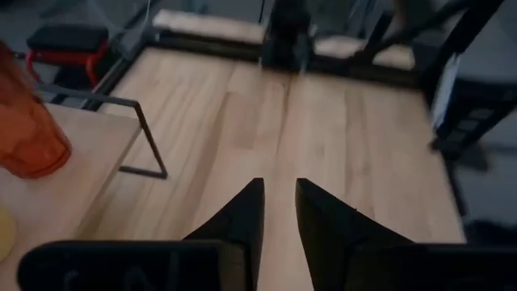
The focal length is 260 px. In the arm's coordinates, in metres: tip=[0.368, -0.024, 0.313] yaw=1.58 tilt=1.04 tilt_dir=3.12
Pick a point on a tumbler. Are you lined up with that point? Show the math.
Tumbler: pixel (29, 132)
Where the gripper would land if it went straight down: below the image
Offset right in the image: about -0.239 m
Offset up in the image: about 0.123 m
Image right, in the arm's axes = (cos(yaw), sin(yaw)) = (cos(1.58), sin(1.58)) = (-0.009, 1.000)
Image up, in the arm's axes = (-sin(yaw), cos(yaw)) = (-1.000, -0.009)
Move = offset right * image right + offset up * image up = -0.239 * (-0.009, 1.000) + 0.123 * (-1.000, -0.009) = (-0.121, -0.240) m
New position = tip + move = (0.368, -0.024) + (-0.121, -0.240) = (0.247, -0.264) m
Length of the move = sqrt((-0.121)^2 + (-0.240)^2) = 0.269 m
Lined up (within 0.02 m)? 0.269 >= 0.02, so no
